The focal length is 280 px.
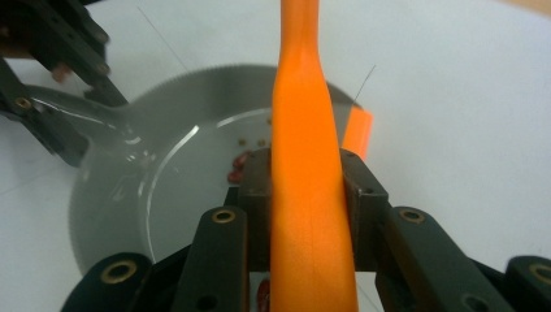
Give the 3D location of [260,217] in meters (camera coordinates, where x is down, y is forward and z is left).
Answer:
(0.017, 0.077, 0.004)

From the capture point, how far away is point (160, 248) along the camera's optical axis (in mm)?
163

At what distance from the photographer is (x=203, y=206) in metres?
0.176

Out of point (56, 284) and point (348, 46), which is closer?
point (56, 284)

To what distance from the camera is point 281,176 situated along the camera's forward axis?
0.087 metres

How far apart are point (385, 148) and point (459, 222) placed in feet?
0.199

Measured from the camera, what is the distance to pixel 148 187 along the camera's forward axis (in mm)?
187

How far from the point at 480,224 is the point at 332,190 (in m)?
0.123

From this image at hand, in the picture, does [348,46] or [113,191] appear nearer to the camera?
[113,191]

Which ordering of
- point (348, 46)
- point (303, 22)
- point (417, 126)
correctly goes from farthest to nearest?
point (348, 46)
point (417, 126)
point (303, 22)

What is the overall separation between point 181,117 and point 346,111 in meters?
0.121

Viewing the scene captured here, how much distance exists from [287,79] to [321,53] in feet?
0.512

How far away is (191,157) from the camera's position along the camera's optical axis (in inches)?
7.83

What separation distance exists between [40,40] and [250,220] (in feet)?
0.624

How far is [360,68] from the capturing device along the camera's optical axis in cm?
23.9

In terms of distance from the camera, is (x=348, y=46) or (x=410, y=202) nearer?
(x=410, y=202)

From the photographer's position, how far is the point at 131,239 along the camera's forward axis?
166 millimetres

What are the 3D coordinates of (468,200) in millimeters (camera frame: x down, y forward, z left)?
(26, 163, -113)

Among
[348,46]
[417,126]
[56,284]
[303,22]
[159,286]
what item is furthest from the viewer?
[348,46]

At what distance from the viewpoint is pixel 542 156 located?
0.579 ft

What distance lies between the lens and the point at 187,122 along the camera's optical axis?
0.211 m

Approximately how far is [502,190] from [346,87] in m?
0.124

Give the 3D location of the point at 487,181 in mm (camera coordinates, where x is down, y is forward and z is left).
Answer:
(16, 170, -129)
